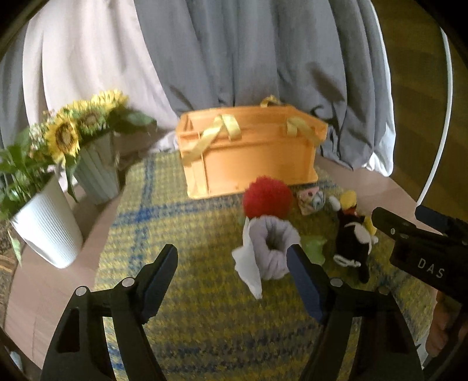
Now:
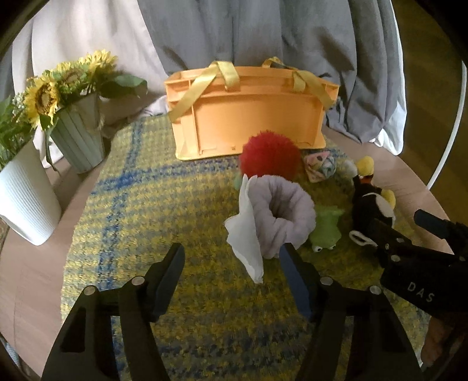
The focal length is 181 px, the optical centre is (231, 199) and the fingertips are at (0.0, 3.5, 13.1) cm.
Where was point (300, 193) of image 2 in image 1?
[290, 229]
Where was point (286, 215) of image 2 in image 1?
[279, 246]
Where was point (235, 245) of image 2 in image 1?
[240, 270]
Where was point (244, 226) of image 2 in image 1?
[246, 256]
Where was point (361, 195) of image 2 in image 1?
[344, 226]
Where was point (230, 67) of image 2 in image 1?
[232, 121]
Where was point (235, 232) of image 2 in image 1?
[240, 260]
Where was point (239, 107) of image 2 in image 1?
[241, 153]
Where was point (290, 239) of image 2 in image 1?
[281, 265]
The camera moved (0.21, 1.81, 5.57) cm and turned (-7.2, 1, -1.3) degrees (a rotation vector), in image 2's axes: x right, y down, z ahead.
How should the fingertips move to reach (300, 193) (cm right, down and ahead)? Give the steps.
Same point in image 1: (290, 229)
Lens distortion: small
With the camera's turn undone = (290, 229) rotated by (7.2, -1, 1.3) degrees = (285, 207)
Disparity in x = 285 - 300 = -15 px
Pixels from centre = 285 - 231 = 54 px
Depth = (focal length * move right - pixels from centre * move ahead) / disparity = (181 * 0.21 - 54 * 5.57) / (-15) = (38.01 - 300.78) / (-15) = -262.77 / (-15) = 17.5 cm
Right of the camera ~ 7.0 cm
Down from the camera ~ -0.6 cm
From the fingertips = (right, down, depth) - fingertips = (7.0, -0.6, 17.5) - (0.0, 3.5, 13.1) = (7.0, -4.1, 4.4) cm
Between the fingers? no
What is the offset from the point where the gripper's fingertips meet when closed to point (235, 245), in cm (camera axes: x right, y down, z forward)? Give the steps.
Same point in image 1: (240, 270)
Lens distortion: small
With the camera's turn undone = (240, 270) rotated by (7.2, -1, 1.3) degrees = (235, 245)
Disparity in x = 235 - 235 = 0 px, too small to triangulate
Depth ~ 12.3 cm
Right of the camera = (x - centre x) * depth / focal length = (235 - 231) * 12.3 / 181 = 0.3 cm
Down from the camera = (y - centre y) * depth / focal length = (245 - 199) * 12.3 / 181 = 3.1 cm
From the fingertips = (right, down, depth) - fingertips = (0.3, 3.1, 12.3) - (0.0, 3.5, 13.1) = (0.3, -0.4, -0.8) cm
Between the fingers? yes
